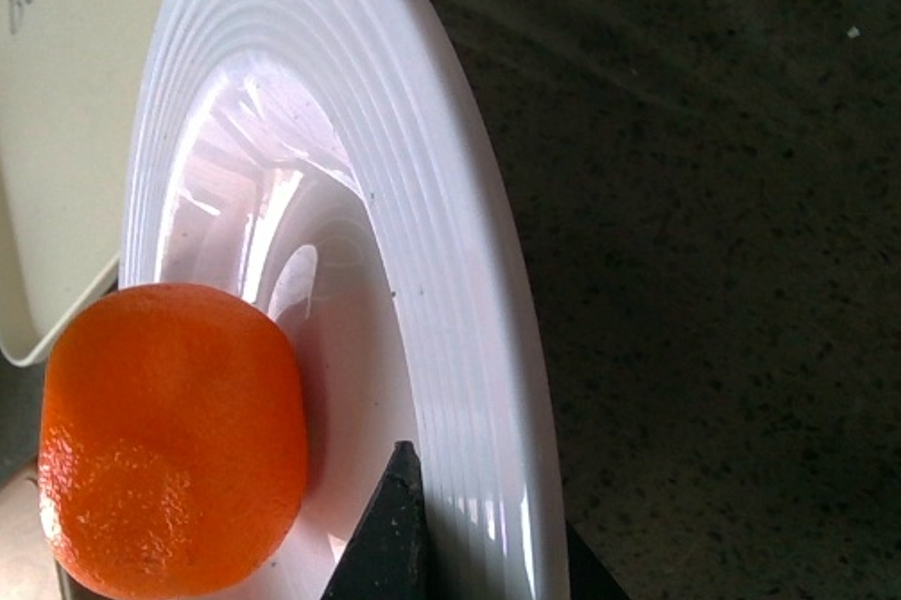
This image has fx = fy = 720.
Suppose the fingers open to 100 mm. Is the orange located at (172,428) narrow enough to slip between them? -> Yes.
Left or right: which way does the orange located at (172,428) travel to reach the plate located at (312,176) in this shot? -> Right.
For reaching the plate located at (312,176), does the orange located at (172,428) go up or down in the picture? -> Up.
